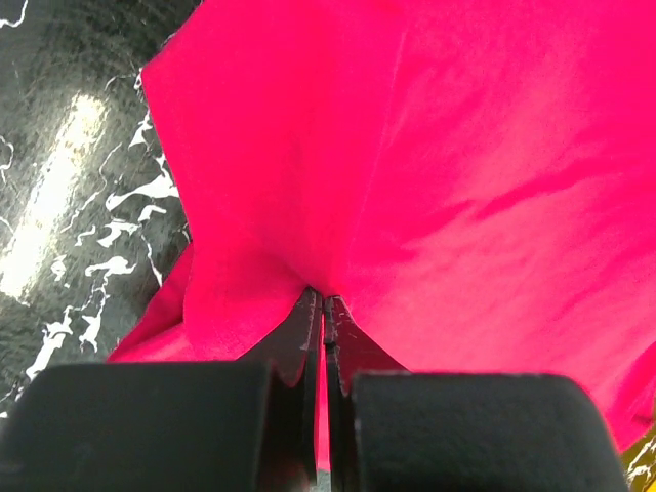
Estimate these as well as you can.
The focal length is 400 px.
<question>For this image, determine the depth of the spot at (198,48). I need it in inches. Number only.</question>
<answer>6.6</answer>
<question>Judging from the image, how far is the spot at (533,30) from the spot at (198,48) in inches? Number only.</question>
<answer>6.3</answer>
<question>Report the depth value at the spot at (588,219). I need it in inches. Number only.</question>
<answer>10.4</answer>
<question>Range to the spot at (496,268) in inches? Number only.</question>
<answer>10.2</answer>
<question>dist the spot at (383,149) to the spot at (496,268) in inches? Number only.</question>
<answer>4.7</answer>
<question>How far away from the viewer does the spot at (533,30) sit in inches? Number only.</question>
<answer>7.7</answer>
